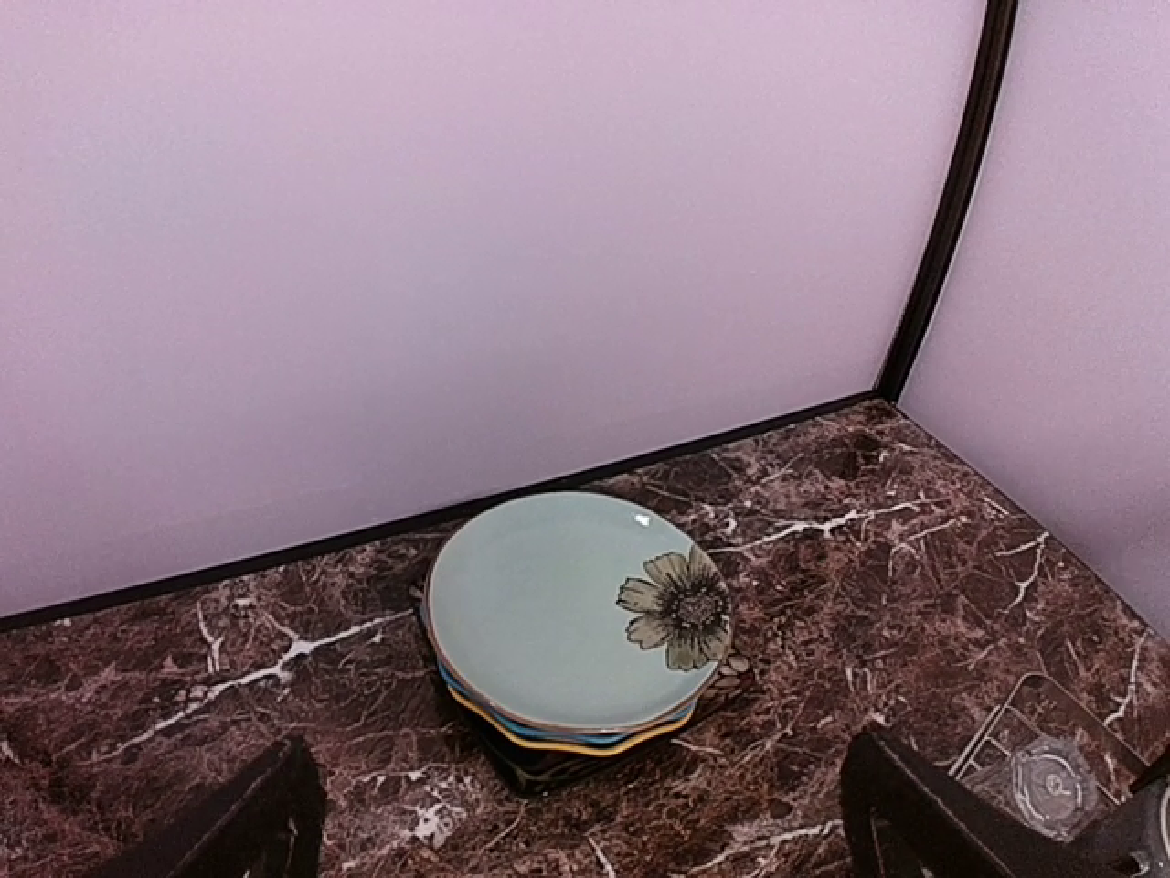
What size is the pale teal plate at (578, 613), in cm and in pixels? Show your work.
Physical span ≈ 19.3 cm
Edge pixels: (426, 613), (730, 613)
Span in the image = 730 - 426 = 304 px
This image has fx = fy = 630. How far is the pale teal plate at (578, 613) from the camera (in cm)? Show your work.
Distance = focal length · physical span / span in the image = 630 · 19.3 / 304 = 40.0 cm
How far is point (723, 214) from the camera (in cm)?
53.1
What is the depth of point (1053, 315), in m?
0.593
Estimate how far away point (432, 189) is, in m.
0.399
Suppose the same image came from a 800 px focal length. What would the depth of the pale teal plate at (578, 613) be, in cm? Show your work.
Distance = focal length · physical span / span in the image = 800 · 19.3 / 304 = 50.8 cm
